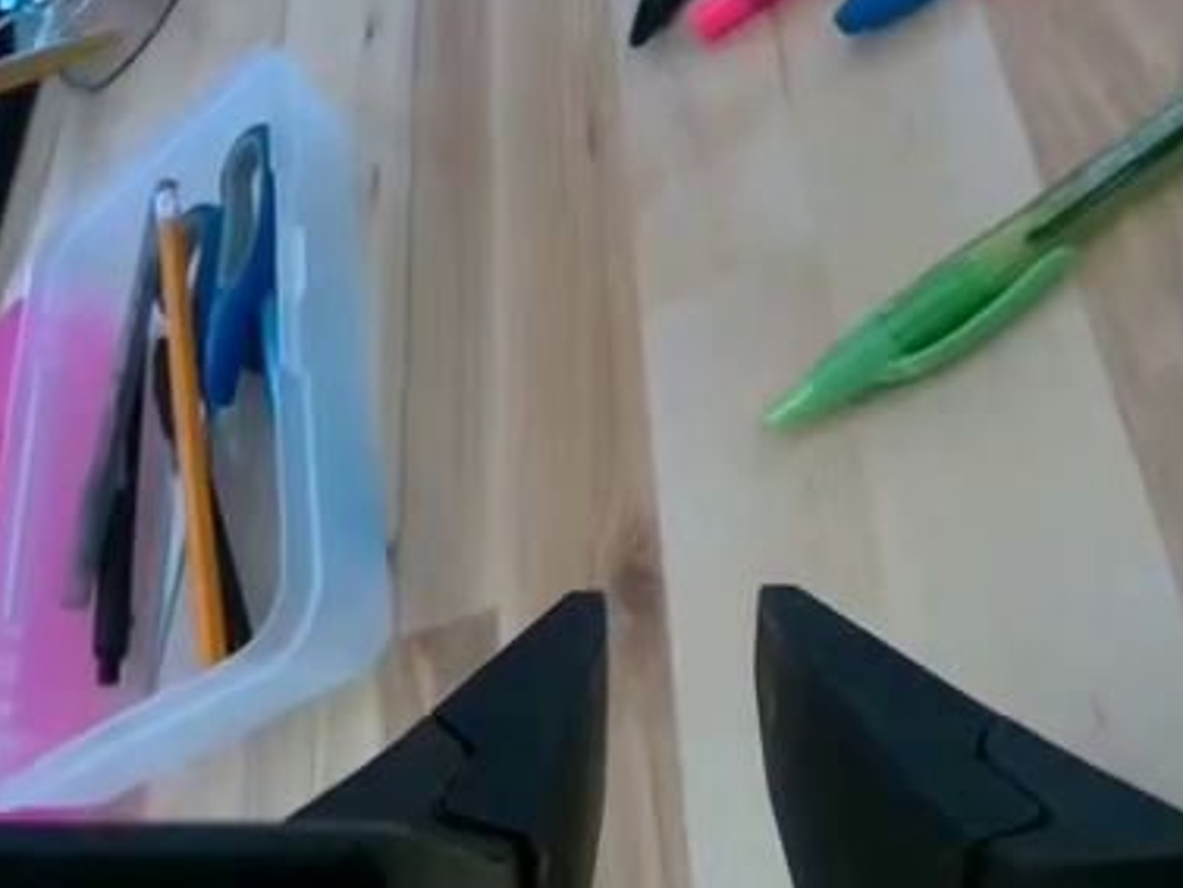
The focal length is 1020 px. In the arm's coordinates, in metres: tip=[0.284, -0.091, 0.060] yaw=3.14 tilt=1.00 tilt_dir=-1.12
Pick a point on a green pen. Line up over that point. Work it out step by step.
Green pen: at (974, 293)
Spot straight below the gripper: (913, 763)
Gap right in the image ≈ 0.027 m
Gap up in the image ≈ 0.075 m
Image right, in the arm's axes = (cos(yaw), sin(yaw)) = (cos(3.14), sin(3.14)) = (-1.000, 0.002)
Image up, in the arm's axes = (-sin(yaw), cos(yaw)) = (-0.002, -1.000)
Move = gap right * image right + gap up * image up = 0.027 * (-1.000, 0.002) + 0.075 * (-0.002, -1.000) = (-0.027, -0.075) m
Target = tip + move = (0.284, -0.091) + (-0.027, -0.075) = (0.257, -0.166) m
Distance to move = sqrt((-0.027)^2 + (-0.075)^2) = 0.080 m
Lined up already (within 0.02 m)? 0.080 >= 0.02, so no
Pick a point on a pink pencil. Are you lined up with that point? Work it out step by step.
Pink pencil: at (723, 14)
Spot straight below the gripper: (913, 763)
Gap right in the image ≈ -0.013 m
Gap up in the image ≈ 0.175 m
Image right, in the arm's axes = (cos(yaw), sin(yaw)) = (cos(3.14), sin(3.14)) = (-1.000, 0.002)
Image up, in the arm's axes = (-sin(yaw), cos(yaw)) = (-0.002, -1.000)
Move = gap right * image right + gap up * image up = -0.013 * (-1.000, 0.002) + 0.175 * (-0.002, -1.000) = (0.013, -0.175) m
Target = tip + move = (0.284, -0.091) + (0.013, -0.175) = (0.297, -0.266) m
Distance to move = sqrt(0.013^2 + (-0.175)^2) = 0.175 m
Lined up (within 0.02 m)? 0.175 >= 0.02, so no
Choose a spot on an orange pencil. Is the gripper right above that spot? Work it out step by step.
Orange pencil: at (199, 531)
Spot straight below the gripper: (913, 763)
Gap right in the image ≈ -0.180 m
Gap up in the image ≈ 0.083 m
Image right, in the arm's axes = (cos(yaw), sin(yaw)) = (cos(3.14), sin(3.14)) = (-1.000, 0.002)
Image up, in the arm's axes = (-sin(yaw), cos(yaw)) = (-0.002, -1.000)
Move = gap right * image right + gap up * image up = -0.180 * (-1.000, 0.002) + 0.083 * (-0.002, -1.000) = (0.180, -0.083) m
Target = tip + move = (0.284, -0.091) + (0.180, -0.083) = (0.464, -0.174) m
Distance to move = sqrt(0.180^2 + (-0.083)^2) = 0.198 m
Lined up (within 0.02 m)? 0.198 >= 0.02, so no
